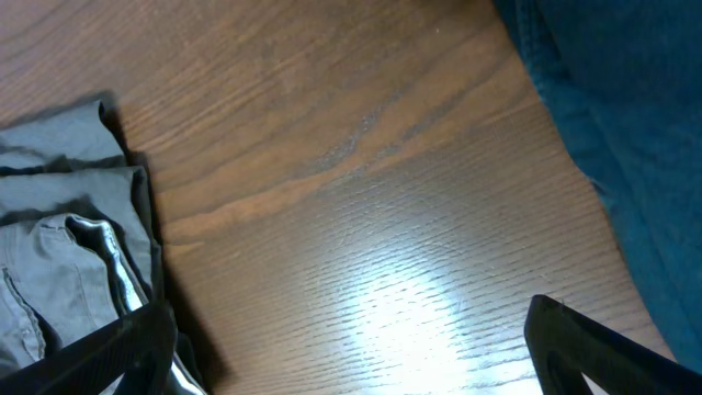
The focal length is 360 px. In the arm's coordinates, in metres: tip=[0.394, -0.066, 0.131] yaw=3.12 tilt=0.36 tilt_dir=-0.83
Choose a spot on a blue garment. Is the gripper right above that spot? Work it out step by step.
Blue garment: pixel (610, 53)
Going straight down, the gripper lands at: (404, 214)
Gap right in the image ≈ 0.098 m
Gap up in the image ≈ 0.090 m
Image right, in the arm's axes = (cos(yaw), sin(yaw)) = (cos(3.12), sin(3.12)) = (-1.000, 0.022)
Image up, in the arm's axes = (-sin(yaw), cos(yaw)) = (-0.022, -1.000)
Move = gap right × image right + gap up × image up = 0.098 × (-1.000, 0.022) + 0.090 × (-0.022, -1.000) = (-0.100, -0.088) m
Target = tip + move = (0.394, -0.066) + (-0.100, -0.088) = (0.294, -0.154) m
Length of the move = √((-0.100)² + (-0.088)²) = 0.133 m
Lined up (within 0.02 m)? 0.133 ≥ 0.02, so no
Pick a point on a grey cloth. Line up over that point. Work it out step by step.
Grey cloth: pixel (81, 275)
Going straight down, the gripper lands at: (404, 214)
Gap right in the image ≈ -0.257 m
Gap up in the image ≈ -0.065 m
Image right, in the arm's axes = (cos(yaw), sin(yaw)) = (cos(3.12), sin(3.12)) = (-1.000, 0.022)
Image up, in the arm's axes = (-sin(yaw), cos(yaw)) = (-0.022, -1.000)
Move = gap right × image right + gap up × image up = -0.257 × (-1.000, 0.022) + (-0.065) × (-0.022, -1.000) = (0.258, 0.059) m
Target = tip + move = (0.394, -0.066) + (0.258, 0.059) = (0.652, -0.007) m
Length of the move = √(0.258² + 0.059²) = 0.265 m
Already lined up (within 0.02 m)? 0.265 ≥ 0.02, so no
